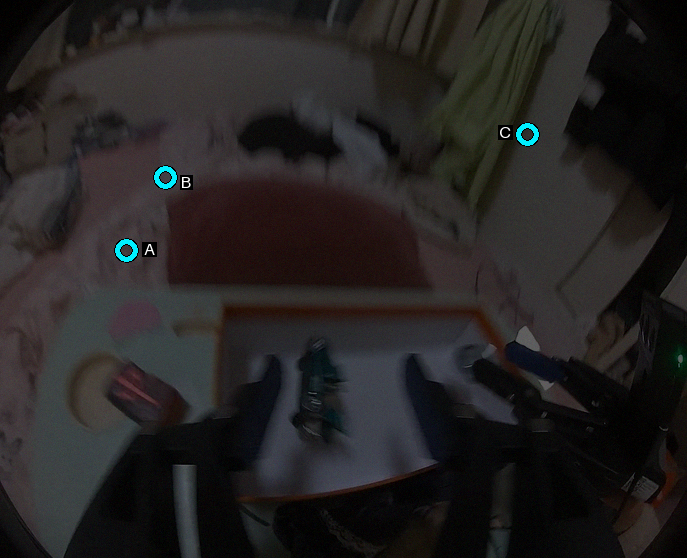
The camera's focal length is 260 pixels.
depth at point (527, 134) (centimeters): 66
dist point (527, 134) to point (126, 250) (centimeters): 121
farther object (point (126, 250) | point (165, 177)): point (165, 177)
